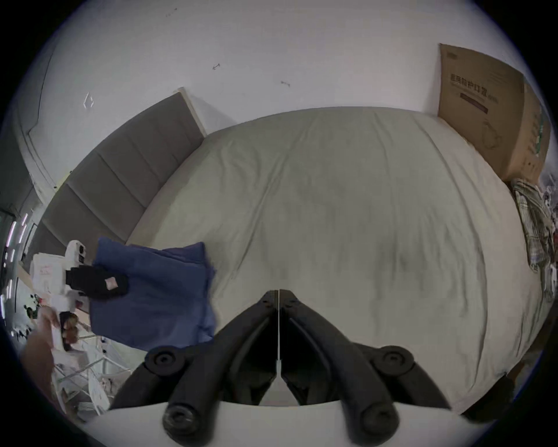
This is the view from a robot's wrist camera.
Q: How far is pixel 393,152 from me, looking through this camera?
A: About 371 millimeters.
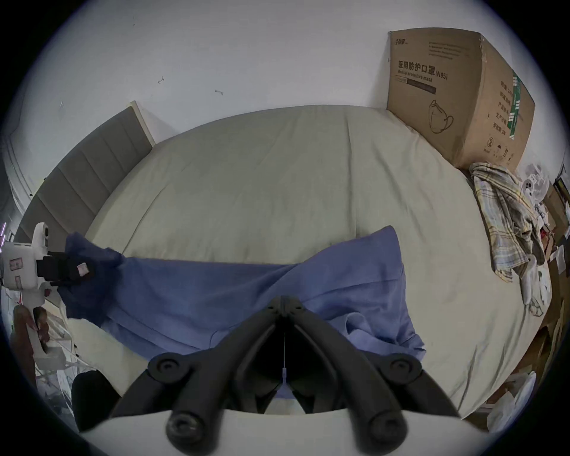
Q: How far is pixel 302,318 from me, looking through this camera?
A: About 73 millimeters.
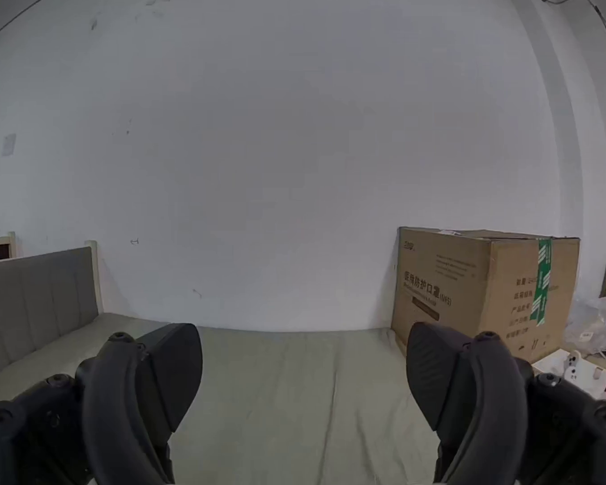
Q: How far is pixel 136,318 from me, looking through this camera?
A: About 1081 millimeters.
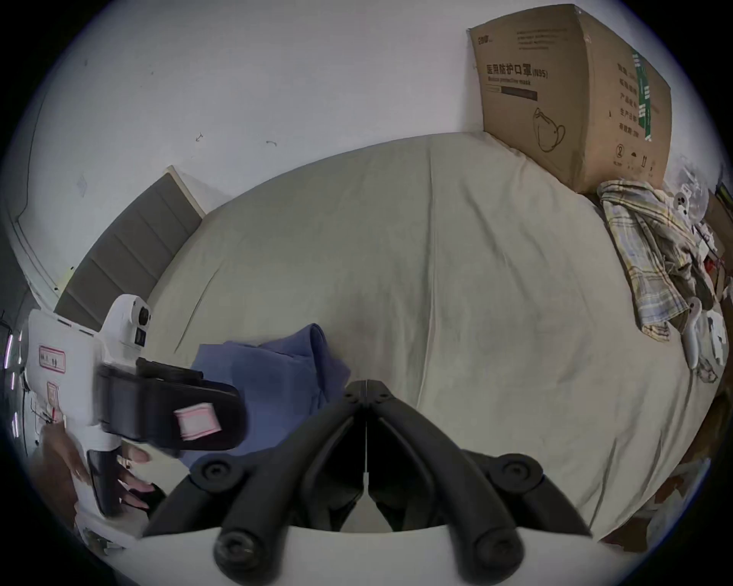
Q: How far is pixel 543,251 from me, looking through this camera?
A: About 252 millimeters.
